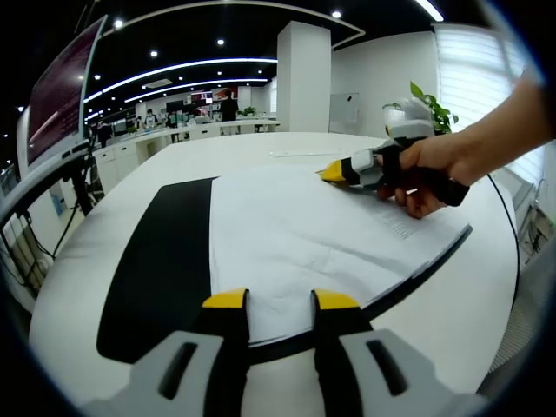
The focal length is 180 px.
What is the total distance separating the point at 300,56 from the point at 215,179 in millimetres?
2888

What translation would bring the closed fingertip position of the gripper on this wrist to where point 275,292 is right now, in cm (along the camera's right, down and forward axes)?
(-0.7, 0.2, 0.5)

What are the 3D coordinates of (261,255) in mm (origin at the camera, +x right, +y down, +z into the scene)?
(-17, 42, 154)

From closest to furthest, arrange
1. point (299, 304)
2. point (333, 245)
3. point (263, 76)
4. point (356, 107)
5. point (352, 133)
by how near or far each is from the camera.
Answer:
point (299, 304) → point (333, 245) → point (356, 107) → point (352, 133) → point (263, 76)

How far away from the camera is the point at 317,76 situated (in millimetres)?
2316

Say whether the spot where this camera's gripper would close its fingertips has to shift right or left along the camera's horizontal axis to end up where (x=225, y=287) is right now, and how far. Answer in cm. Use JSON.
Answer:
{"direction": "left", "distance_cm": 4.5}

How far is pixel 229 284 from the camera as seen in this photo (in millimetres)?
126

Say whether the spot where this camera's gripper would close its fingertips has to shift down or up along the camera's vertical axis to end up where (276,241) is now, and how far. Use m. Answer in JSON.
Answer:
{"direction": "up", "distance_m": 0.026}

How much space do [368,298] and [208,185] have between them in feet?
0.948

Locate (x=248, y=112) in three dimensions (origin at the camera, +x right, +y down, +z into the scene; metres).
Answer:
(-0.949, -2.895, 4.961)

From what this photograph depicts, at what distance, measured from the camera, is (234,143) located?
67.2cm

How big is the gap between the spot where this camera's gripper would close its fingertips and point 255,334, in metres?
0.035

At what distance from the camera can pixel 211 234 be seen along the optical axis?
18.0 cm

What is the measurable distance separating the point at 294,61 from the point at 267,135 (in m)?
2.205

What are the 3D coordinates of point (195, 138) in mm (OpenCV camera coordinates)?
(-1040, -855, 1970)

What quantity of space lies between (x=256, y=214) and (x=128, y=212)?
0.717 feet

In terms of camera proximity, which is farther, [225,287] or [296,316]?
[225,287]

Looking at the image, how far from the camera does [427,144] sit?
0.144 m

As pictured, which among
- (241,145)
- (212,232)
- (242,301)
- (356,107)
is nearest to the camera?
(242,301)

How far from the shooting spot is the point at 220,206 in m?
0.234

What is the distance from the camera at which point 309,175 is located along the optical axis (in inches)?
12.43

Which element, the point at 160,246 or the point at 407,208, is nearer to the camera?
the point at 160,246

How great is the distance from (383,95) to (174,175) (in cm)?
317.5

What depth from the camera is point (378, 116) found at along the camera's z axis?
242.4cm

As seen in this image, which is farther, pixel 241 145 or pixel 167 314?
pixel 241 145

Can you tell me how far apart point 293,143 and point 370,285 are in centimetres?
62.9

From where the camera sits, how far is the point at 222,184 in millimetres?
300
